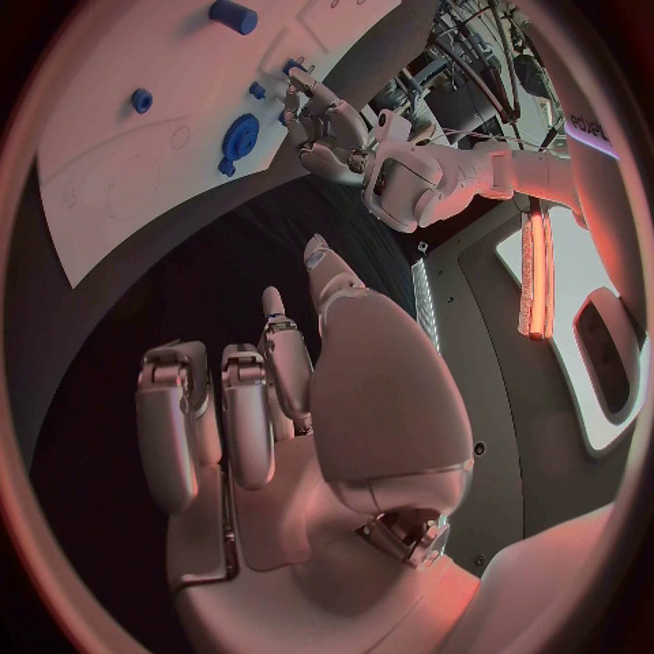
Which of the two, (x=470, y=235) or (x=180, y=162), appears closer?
(x=180, y=162)

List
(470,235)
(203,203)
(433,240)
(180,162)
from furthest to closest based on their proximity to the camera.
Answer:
(433,240) → (470,235) → (203,203) → (180,162)

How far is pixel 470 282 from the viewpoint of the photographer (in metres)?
1.45

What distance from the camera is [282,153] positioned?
0.38 meters

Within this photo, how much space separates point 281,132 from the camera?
11.14 inches

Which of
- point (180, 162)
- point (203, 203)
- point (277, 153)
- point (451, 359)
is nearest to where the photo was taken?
point (180, 162)

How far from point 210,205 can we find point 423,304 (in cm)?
212.1

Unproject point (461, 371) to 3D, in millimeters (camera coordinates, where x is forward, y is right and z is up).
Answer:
(1177, 1092, -283)

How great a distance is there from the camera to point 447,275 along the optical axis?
5.758ft

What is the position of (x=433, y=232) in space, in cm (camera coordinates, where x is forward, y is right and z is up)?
(209.3, 152.0, 101.7)

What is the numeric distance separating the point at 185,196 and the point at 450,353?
1749mm

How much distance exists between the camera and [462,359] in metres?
1.21

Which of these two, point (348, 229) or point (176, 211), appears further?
point (348, 229)

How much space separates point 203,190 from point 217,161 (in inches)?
1.78

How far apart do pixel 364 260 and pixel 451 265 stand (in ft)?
4.05

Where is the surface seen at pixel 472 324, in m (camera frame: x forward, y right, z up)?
(1.264, 1.289, 0.008)

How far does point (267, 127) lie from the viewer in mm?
237

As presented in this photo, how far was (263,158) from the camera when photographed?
310 mm

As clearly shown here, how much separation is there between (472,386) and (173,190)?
1647 millimetres

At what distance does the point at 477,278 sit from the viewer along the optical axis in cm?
139.8

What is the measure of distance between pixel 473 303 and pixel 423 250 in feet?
3.81

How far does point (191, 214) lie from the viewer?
0.25 m
